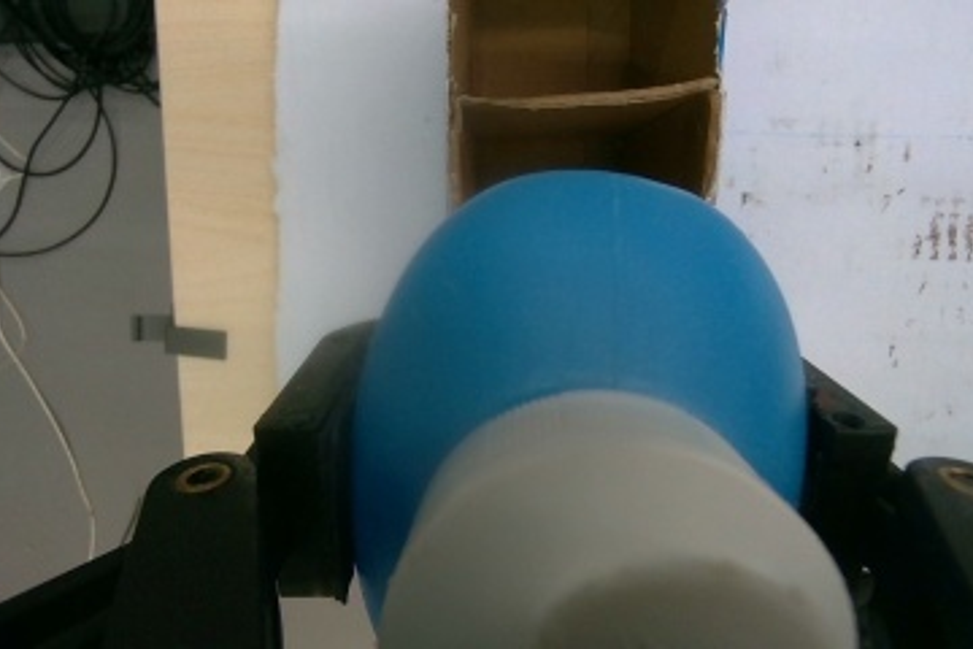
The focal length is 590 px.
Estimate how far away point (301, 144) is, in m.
0.385
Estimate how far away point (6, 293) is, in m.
1.113
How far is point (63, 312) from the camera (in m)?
1.115
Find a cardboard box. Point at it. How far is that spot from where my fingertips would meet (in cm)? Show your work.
Where the fingertips would meet: at (536, 364), depth ~ 11.4 cm
Cardboard box: at (585, 74), depth ~ 35.7 cm
Ahead = object depth - fingertip depth = 35.7 - 11.4 = 24.3 cm
Right of the fingertips ~ 5.0 cm
Down from the fingertips ~ -16.0 cm
Total distance = sqrt(ahead**2 + right**2 + down**2) = sqrt(24.3**2 + 5.0**2 + (-16.0)**2) = 29.5 cm
